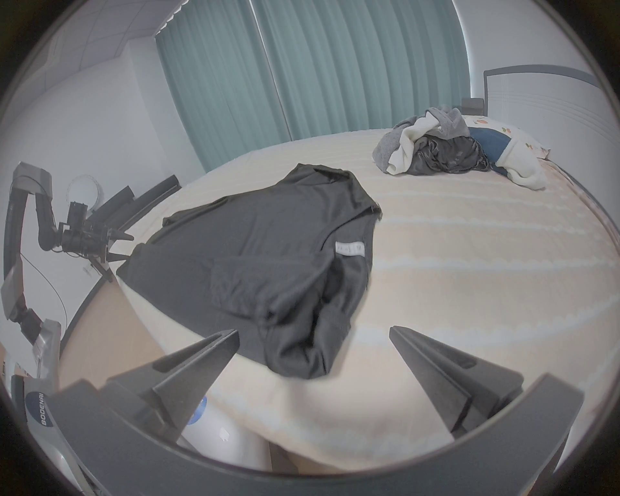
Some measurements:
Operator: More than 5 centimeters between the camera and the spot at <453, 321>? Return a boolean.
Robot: True
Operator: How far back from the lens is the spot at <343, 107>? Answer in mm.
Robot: 1200 millimeters
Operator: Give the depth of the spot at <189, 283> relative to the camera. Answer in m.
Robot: 0.199 meters
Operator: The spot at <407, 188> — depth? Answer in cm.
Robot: 26.4 centimeters
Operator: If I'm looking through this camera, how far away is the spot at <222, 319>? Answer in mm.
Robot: 144 millimeters
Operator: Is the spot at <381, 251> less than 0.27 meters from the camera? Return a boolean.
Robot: True
